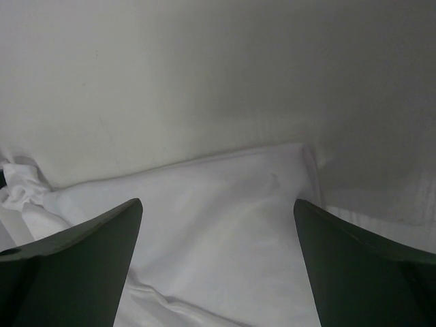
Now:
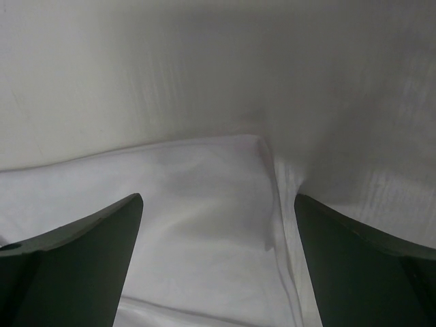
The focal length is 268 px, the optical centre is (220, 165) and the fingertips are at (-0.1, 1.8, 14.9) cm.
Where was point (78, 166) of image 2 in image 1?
[144, 177]
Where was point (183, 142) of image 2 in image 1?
[233, 154]
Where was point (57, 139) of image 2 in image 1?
[129, 154]
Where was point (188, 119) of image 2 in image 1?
[237, 132]
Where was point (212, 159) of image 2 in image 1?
[260, 169]
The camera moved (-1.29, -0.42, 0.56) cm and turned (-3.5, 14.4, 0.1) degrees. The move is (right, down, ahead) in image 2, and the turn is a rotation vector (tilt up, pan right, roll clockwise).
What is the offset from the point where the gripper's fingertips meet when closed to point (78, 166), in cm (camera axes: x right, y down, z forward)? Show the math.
In image 1: (144, 177)
Lens distortion: small, but the shift is too small to rely on once the turn is undone
Estimated depth ~ 21.0 cm
Right of the camera ~ -11.4 cm
Down from the camera ~ 0.1 cm
Offset = (right, down, depth) - fingertips = (-11.4, 0.1, 21.0) - (-0.1, 1.8, 14.9) = (-11.3, -1.7, 6.1) cm
Between the fingers? no
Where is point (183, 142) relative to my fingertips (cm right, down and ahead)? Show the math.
In image 1: (233, 154)
Lens distortion: small
With the camera's turn undone = (233, 154) rotated by (3.5, -14.4, -0.1) degrees = (165, 137)
Shift in x = 165 - 183 = -18 px
Pixels from centre = 165 - 220 = -55 px
Depth = (focal length * move right - pixels from centre * move ahead) / shift = (268 * (-1.29) - (-55) * 0.56) / (-18) = (-345.72 - (-30.8)) / (-18) = -314.92 / (-18) = 17.5 cm
Right of the camera = (x - centre x) * depth / focal length = (183 - 220) * 17.5 / 268 = -2.4 cm
Down from the camera = (y - centre y) * depth / focal length = (142 - 165) * 17.5 / 268 = -1.5 cm
Offset = (right, down, depth) - fingertips = (-2.4, -1.5, 17.5) - (-0.1, 1.8, 14.9) = (-2.3, -3.3, 2.6) cm
Between the fingers? no
